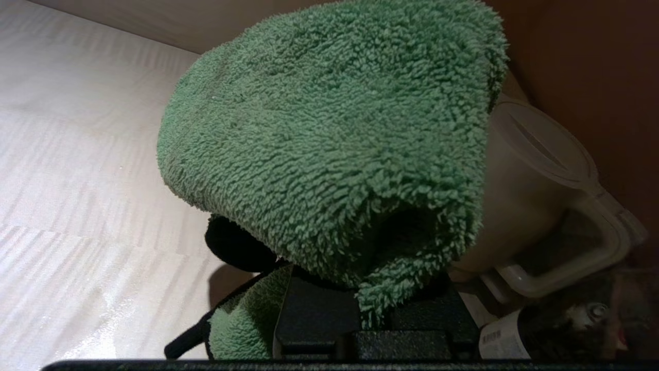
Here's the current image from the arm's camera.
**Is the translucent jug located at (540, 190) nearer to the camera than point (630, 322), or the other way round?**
That's point (630, 322).

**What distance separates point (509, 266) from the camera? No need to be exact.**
Estimated at 349 millimeters.

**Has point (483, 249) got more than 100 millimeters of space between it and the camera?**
yes

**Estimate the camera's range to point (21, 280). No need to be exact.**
About 260 millimeters from the camera.

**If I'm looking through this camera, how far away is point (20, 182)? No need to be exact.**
Its depth is about 304 millimeters.

